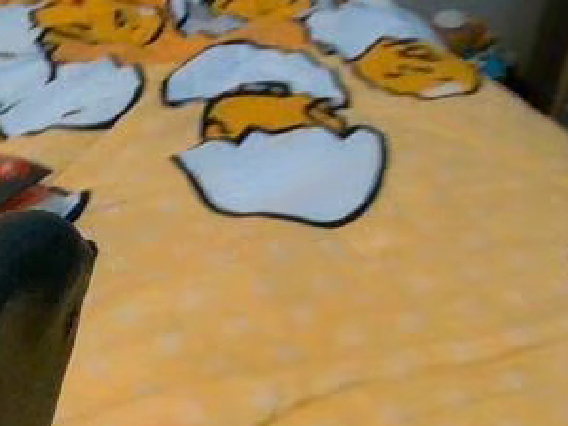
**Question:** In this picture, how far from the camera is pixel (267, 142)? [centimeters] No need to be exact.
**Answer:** Approximately 47 cm.

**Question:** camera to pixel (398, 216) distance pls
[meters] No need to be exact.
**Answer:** 0.41 m or so.

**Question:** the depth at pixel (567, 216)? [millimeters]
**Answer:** It's 432 mm away.

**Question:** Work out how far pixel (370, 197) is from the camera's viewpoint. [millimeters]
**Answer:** Maybe 425 mm.

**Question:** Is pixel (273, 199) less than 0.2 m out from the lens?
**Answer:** No

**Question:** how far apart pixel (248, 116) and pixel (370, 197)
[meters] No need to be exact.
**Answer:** About 0.12 m.

